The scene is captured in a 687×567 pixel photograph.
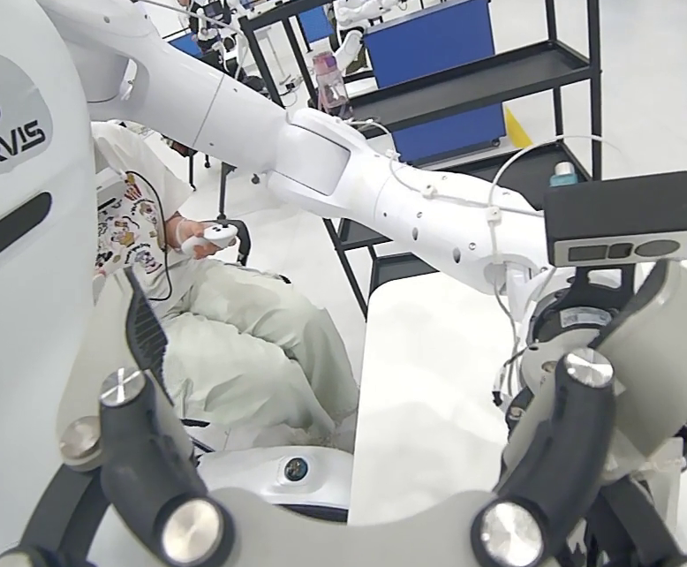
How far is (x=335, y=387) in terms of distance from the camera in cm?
104.6

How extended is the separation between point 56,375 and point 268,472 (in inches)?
23.66

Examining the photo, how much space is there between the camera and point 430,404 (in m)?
0.590

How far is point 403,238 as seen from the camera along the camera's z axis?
41.1 cm

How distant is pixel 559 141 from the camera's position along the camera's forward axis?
1.231 meters

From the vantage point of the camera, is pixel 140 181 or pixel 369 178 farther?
pixel 140 181

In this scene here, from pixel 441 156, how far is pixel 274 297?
1.301m

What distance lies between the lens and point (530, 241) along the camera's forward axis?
32.4 cm

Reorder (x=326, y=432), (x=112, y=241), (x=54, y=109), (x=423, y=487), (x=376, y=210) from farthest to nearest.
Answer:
1. (x=326, y=432)
2. (x=112, y=241)
3. (x=423, y=487)
4. (x=376, y=210)
5. (x=54, y=109)

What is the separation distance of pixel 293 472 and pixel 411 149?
1631mm

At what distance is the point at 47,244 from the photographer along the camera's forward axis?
290 millimetres

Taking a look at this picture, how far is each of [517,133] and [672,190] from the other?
211.9 cm

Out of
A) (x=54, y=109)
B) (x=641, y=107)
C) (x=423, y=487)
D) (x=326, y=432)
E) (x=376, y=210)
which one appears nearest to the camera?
(x=54, y=109)

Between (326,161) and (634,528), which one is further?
(326,161)

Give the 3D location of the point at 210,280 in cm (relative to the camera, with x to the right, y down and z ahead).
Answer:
(-32.9, -1.1, 105.7)

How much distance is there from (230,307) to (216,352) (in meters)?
0.124

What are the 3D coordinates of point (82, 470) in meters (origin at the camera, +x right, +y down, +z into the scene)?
(-0.047, 0.033, 0.080)

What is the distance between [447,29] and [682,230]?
1.962m

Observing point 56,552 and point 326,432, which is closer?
point 56,552

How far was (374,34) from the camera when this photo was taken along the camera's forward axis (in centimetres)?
181.1

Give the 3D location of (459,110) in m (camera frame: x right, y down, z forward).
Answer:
(0.278, -0.424, 0.982)

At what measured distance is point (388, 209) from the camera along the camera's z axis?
1.357ft

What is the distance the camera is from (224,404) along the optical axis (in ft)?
2.949
